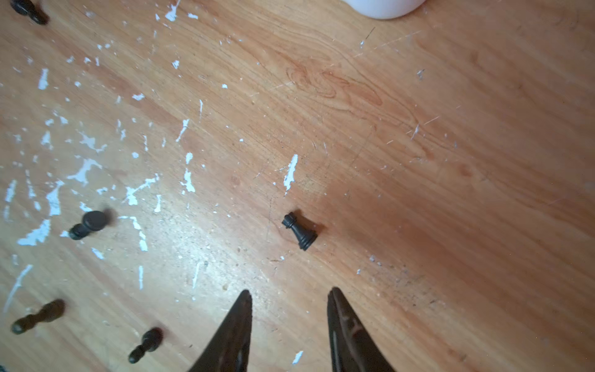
In this image, the depth of pixel (388, 42) is roughly 7 inches.
The distance between the camera and pixel (370, 291) comes out to 7 inches.
From the viewpoint of this photo, pixel (519, 249) is 6 inches away.
Pixel (99, 357) lies at roughly 7 inches from the camera.
A straight line from pixel (519, 249) to pixel (372, 101) would be 6 inches long.
From pixel (370, 291) to pixel (398, 93) it is 6 inches.
